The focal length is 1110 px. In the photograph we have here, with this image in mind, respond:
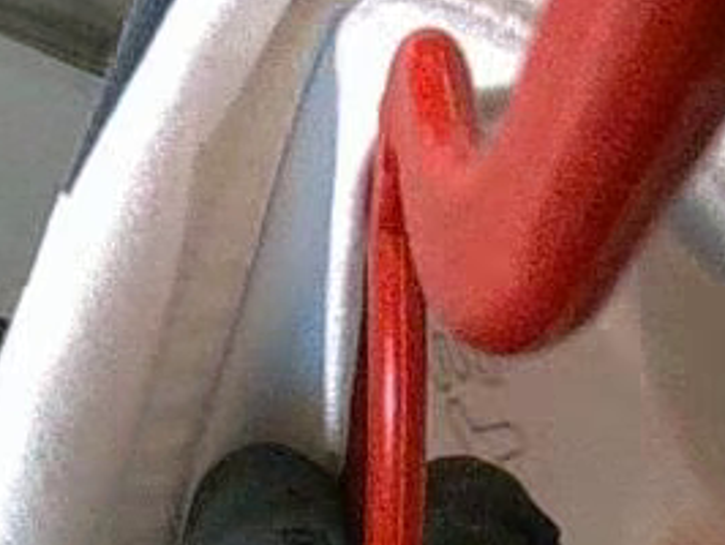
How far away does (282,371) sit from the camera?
0.298 feet

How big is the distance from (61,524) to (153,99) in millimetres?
34

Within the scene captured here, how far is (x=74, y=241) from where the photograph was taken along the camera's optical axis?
8.5 cm

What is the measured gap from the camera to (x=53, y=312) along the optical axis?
0.084m

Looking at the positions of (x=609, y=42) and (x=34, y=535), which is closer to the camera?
(x=609, y=42)

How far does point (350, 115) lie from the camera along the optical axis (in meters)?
0.091

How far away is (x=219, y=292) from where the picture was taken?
0.091 meters

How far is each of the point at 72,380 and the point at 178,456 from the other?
1.3 cm

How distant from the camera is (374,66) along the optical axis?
90 mm

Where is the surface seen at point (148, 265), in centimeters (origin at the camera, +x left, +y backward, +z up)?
(1.7, -8.6, 0.0)

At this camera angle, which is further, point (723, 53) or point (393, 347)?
point (393, 347)

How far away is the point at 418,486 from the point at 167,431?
0.027m

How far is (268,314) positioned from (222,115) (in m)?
0.016

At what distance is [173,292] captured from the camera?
89 millimetres

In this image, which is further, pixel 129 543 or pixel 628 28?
pixel 129 543

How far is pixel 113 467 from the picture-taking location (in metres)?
0.086

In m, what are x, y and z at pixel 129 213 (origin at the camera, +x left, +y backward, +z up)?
(0.018, -0.085, 0.004)

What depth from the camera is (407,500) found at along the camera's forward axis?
0.071 meters

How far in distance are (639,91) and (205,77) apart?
0.155 ft

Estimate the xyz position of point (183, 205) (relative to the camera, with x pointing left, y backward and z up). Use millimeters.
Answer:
(14, -88, 5)

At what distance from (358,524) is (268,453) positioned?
0.013m
